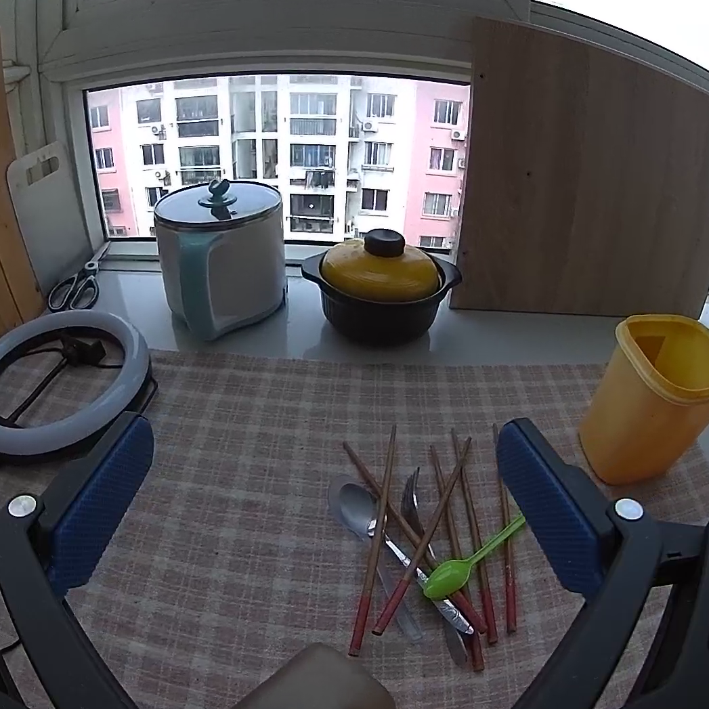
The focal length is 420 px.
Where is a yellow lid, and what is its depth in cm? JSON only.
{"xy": [373, 268], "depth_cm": 47.9}
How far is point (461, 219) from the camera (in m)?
0.537
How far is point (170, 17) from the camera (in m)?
0.453
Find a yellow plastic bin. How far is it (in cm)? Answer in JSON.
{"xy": [632, 424], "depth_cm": 27.9}
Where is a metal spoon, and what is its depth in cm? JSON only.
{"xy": [456, 644], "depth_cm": 21.1}
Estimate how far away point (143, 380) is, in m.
0.415
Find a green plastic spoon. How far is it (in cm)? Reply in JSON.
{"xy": [448, 577], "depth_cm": 23.9}
